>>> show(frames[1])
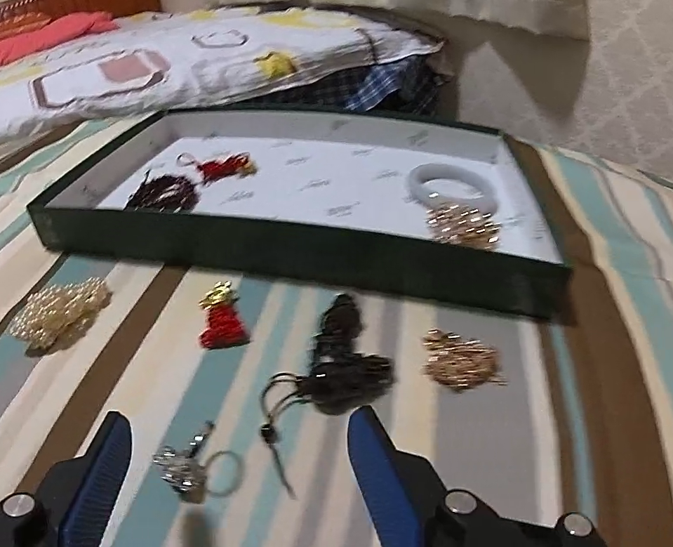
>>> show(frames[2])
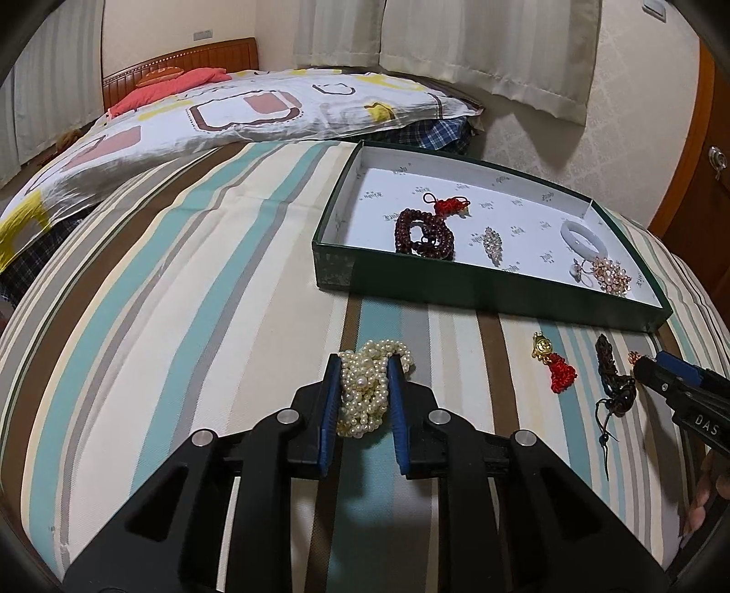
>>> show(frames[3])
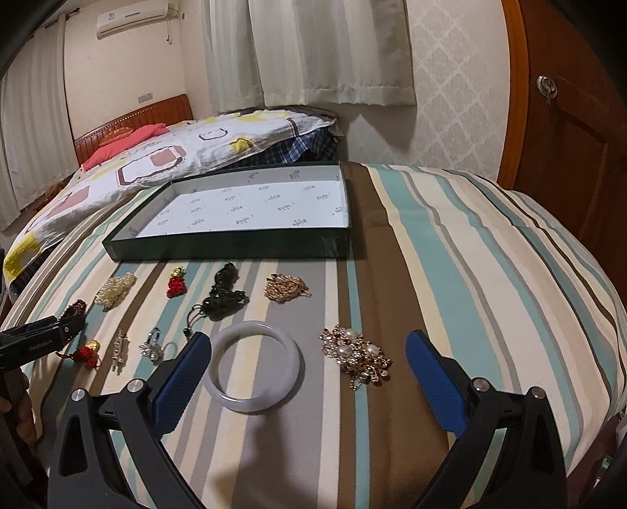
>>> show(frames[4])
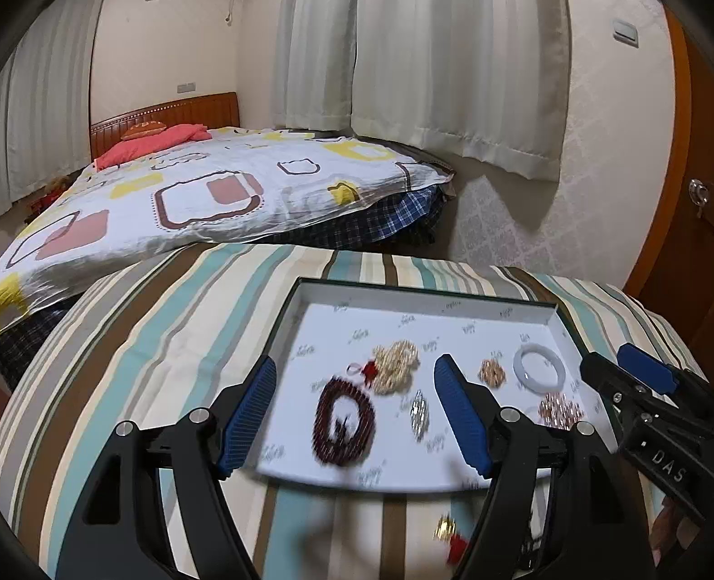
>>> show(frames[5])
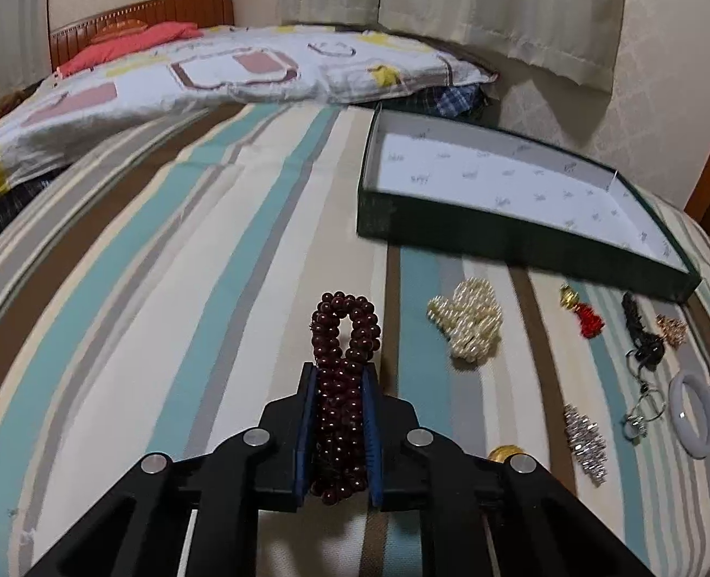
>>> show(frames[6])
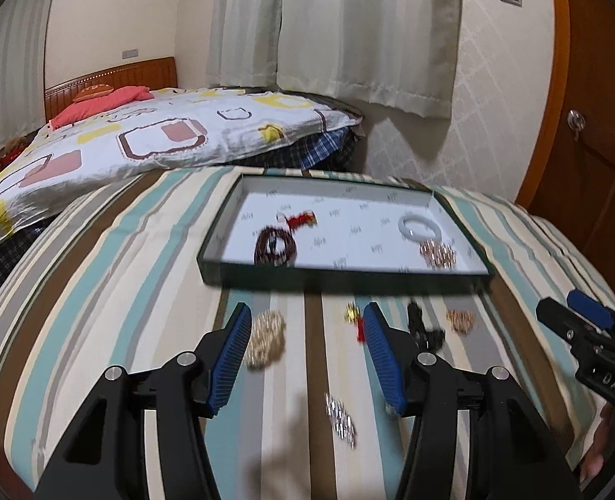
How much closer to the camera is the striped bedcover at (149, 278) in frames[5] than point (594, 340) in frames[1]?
3.0 cm
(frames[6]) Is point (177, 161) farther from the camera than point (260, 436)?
yes
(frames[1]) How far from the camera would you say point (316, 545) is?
12.0 cm
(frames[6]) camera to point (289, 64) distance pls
102.7 cm
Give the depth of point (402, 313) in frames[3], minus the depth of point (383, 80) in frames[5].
-48.7 cm
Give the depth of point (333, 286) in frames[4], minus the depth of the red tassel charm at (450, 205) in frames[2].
6.1 cm
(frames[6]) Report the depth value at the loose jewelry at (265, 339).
19.2 cm
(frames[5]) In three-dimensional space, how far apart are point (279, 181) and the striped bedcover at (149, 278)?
12.9 cm
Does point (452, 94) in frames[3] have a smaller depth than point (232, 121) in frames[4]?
yes
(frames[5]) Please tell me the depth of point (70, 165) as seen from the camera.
35.4 cm
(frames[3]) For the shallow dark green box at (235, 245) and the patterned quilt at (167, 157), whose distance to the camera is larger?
the patterned quilt
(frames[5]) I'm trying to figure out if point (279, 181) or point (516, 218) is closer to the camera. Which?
point (516, 218)
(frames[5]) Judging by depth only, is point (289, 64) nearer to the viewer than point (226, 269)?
no
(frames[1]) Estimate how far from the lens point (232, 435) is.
15.2 cm
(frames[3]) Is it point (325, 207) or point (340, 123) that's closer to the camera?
point (325, 207)
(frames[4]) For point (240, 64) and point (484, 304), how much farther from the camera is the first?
142.8 cm
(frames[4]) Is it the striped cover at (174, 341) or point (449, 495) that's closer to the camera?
point (449, 495)
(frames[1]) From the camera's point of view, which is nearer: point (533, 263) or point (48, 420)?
point (48, 420)
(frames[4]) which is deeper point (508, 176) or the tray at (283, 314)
point (508, 176)
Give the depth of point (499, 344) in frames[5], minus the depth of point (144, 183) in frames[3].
-41.6 cm
